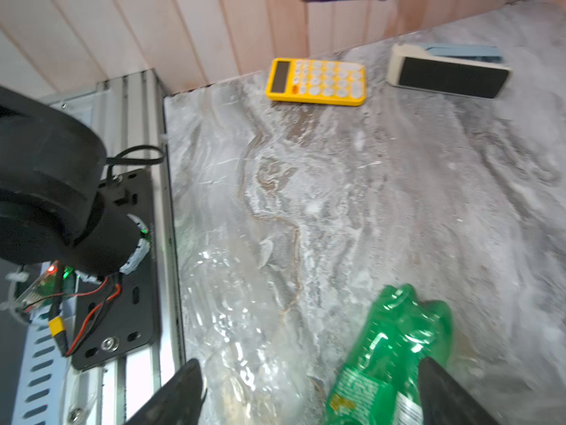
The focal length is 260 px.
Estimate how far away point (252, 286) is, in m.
0.25
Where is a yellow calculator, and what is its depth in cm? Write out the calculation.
Pixel: (302, 80)
Edge pixels: (269, 78), (365, 85)
Span in the image = √((365 - 269)² + (85 - 78)²) = 96 px
Actual span ≈ 14.0 cm
Depth = focal length · actual span / span in the image = 260 · 14.0 / 96 = 37.9 cm
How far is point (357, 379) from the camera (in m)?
0.18
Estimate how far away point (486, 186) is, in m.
0.29
